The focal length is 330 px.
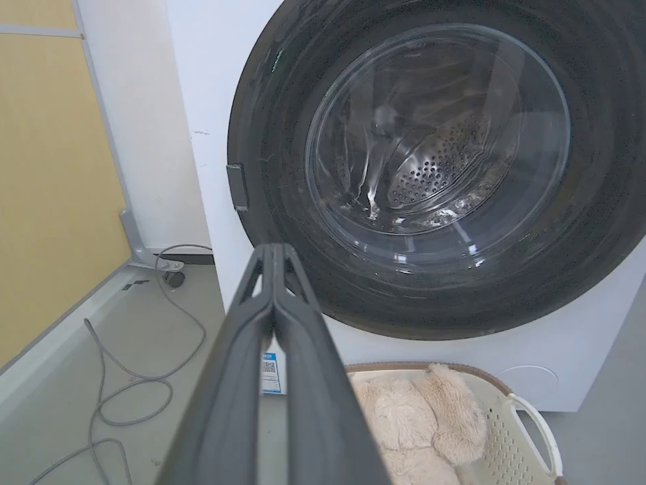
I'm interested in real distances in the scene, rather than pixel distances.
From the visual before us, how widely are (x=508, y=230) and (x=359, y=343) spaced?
11.03 inches

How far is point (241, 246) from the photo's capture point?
49.1 cm

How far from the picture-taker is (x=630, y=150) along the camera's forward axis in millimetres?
369

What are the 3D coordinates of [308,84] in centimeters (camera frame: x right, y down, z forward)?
(-1.7, -18.3, 37.6)

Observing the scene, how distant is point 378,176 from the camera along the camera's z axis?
1.597ft

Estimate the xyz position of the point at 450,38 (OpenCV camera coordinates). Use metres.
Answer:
(0.140, -0.226, 0.370)

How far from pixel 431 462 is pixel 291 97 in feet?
1.654

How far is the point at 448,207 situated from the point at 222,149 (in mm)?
330

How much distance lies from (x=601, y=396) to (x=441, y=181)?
0.562 metres

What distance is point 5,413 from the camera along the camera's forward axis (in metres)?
0.638

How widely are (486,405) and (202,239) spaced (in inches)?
36.12

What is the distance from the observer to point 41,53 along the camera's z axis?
2.221ft

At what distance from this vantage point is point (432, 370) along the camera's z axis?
0.510 meters

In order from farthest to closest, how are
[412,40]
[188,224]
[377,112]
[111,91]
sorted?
[188,224]
[111,91]
[377,112]
[412,40]

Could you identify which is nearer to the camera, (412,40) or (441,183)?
(412,40)

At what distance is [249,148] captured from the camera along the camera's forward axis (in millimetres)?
396

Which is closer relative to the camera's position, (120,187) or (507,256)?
(507,256)

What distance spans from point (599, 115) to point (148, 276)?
121.0 cm

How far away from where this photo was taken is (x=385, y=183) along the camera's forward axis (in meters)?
0.491

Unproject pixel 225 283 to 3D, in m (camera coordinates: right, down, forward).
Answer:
(-0.161, 0.069, 0.530)

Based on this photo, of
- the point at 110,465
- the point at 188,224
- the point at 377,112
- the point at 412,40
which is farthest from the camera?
the point at 188,224

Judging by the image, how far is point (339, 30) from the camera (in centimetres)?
33.7
